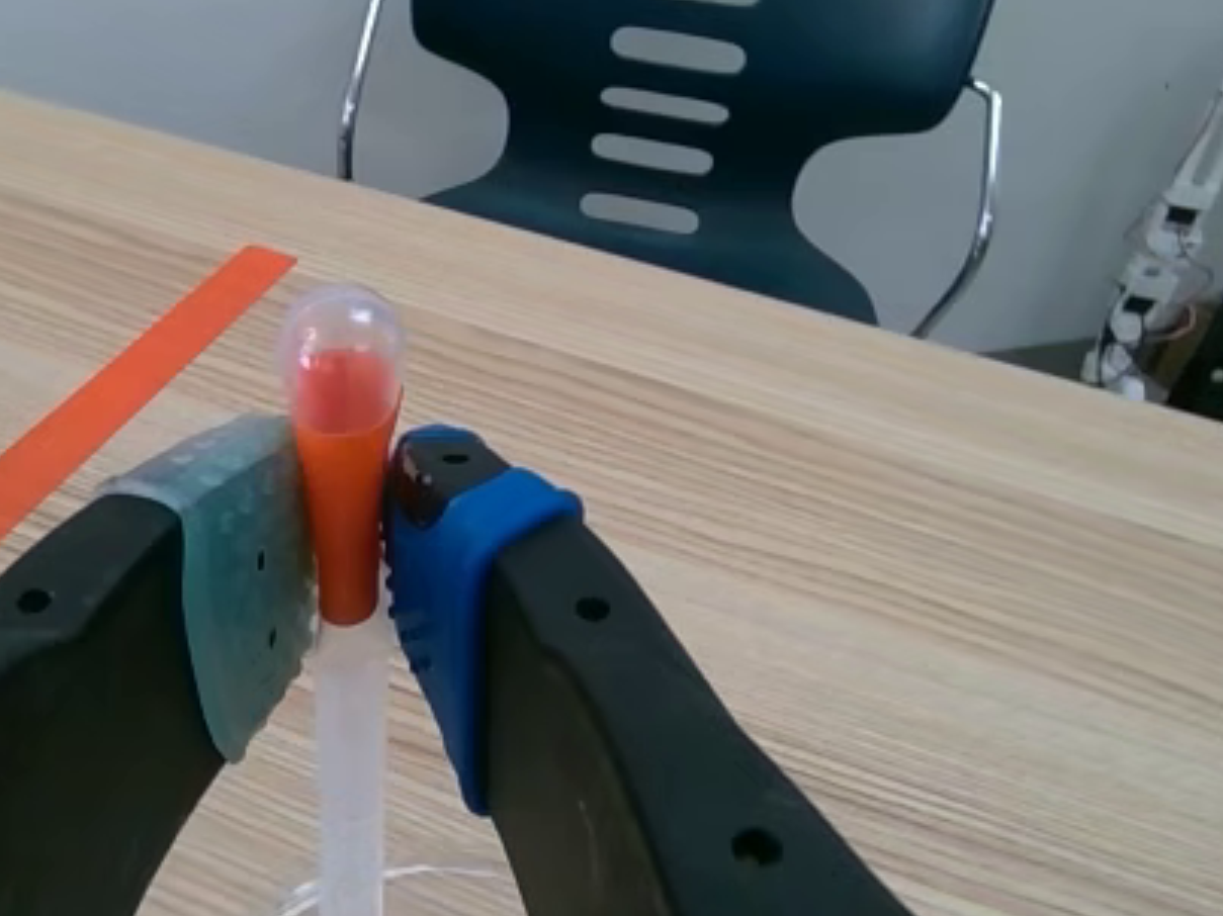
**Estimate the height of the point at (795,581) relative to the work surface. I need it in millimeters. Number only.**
0

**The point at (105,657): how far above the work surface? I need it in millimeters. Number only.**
140

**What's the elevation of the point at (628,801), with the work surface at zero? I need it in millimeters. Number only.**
151

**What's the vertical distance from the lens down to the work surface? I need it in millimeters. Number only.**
208

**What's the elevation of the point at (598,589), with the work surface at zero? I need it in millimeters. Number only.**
146

